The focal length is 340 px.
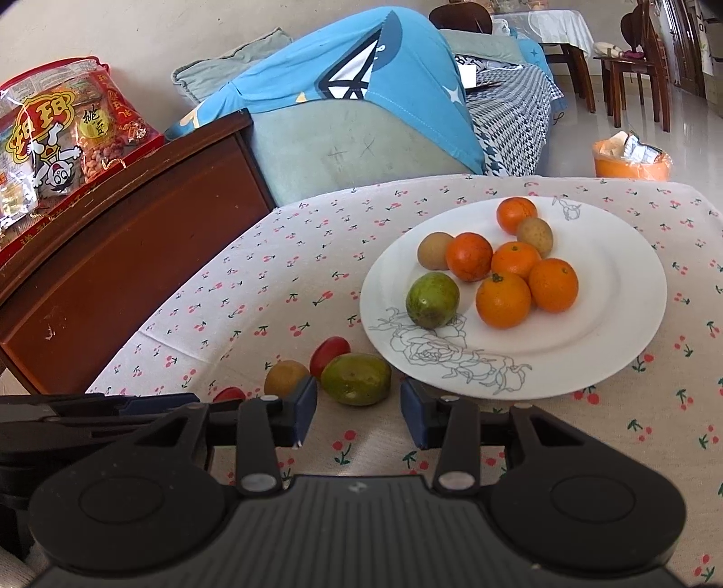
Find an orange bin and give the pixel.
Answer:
(631, 161)

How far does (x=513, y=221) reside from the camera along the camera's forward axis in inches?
8.81

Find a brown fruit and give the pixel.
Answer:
(286, 378)

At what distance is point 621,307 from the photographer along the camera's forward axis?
142 millimetres

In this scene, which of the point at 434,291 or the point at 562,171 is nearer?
the point at 434,291

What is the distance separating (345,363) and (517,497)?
0.414ft

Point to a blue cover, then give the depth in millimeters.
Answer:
[353, 91], 330 millimeters

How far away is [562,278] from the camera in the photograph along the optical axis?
0.152 m

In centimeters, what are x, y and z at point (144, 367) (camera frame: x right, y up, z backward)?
(-20.2, -6.0, -27.0)

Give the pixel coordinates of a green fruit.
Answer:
[356,379]

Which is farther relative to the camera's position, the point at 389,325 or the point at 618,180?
the point at 618,180

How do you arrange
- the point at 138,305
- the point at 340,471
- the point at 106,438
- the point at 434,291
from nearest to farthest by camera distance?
the point at 106,438
the point at 340,471
the point at 434,291
the point at 138,305

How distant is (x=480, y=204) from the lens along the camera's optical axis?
27.4 cm

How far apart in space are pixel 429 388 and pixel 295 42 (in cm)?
42.8

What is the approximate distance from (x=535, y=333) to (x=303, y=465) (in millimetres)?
138

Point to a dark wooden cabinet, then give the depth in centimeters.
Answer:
[118,253], 32.2 centimeters

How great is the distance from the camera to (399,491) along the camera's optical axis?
0.054 m

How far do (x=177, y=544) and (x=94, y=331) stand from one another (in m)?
0.386

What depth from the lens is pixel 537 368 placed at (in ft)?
0.451

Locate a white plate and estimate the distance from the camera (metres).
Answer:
(624, 272), 0.158 metres

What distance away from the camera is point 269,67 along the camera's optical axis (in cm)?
35.5

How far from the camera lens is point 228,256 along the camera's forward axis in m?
0.401

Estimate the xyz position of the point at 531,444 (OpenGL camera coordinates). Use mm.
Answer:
(40, -32, -64)
